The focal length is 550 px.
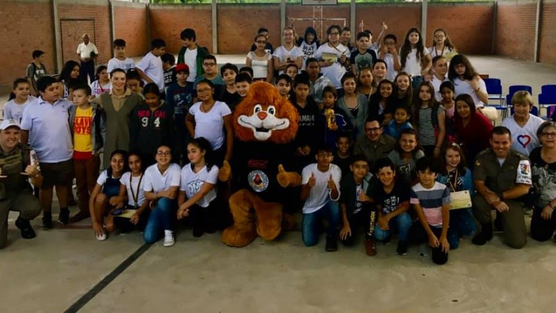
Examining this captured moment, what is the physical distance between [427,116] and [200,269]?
8.28ft

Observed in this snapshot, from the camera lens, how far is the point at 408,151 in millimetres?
4605

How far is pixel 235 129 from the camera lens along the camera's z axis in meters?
4.70

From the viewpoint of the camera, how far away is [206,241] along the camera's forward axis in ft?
15.1

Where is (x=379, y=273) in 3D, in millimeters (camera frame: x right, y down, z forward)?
(730, 840, 3953)

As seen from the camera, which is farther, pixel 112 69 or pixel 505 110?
pixel 505 110

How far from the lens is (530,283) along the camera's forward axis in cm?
376

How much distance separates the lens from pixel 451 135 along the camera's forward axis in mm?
5145

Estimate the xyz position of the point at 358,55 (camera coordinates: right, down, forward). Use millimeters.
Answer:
(1004, -1255, 6840)

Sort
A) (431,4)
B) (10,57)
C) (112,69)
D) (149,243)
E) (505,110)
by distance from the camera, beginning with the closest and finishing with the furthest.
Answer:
1. (149,243)
2. (112,69)
3. (505,110)
4. (10,57)
5. (431,4)

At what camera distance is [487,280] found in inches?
150

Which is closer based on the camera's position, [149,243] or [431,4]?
[149,243]

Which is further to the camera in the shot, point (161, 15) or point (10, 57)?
point (161, 15)

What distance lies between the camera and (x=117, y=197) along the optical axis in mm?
4766

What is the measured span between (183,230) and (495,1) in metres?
23.2

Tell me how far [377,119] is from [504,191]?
1285 mm

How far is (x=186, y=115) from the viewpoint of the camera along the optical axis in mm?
5621

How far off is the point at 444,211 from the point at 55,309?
2.83 meters

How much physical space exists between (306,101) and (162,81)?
257 centimetres

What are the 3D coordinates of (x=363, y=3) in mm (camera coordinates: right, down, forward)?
(3716, -6688, 24062)

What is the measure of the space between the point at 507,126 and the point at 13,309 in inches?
166

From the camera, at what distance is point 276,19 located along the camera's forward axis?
24.5 m

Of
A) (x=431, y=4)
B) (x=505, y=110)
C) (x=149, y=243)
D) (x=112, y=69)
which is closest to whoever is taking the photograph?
(x=149, y=243)
